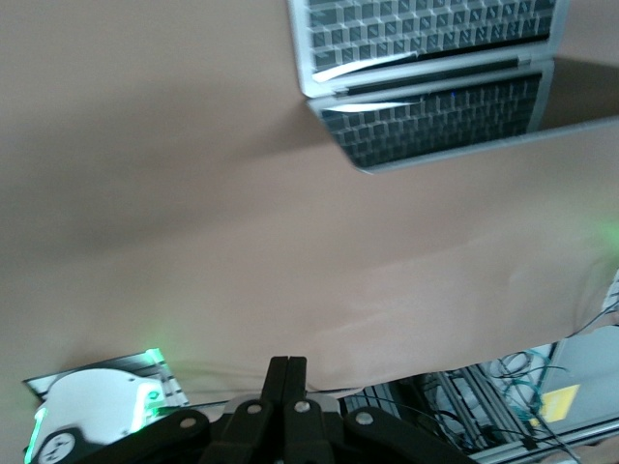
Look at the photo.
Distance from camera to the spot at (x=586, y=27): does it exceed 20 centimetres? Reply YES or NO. YES
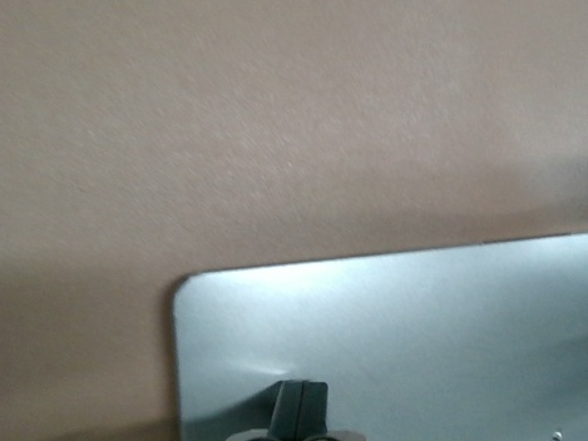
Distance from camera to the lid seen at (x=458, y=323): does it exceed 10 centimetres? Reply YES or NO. YES
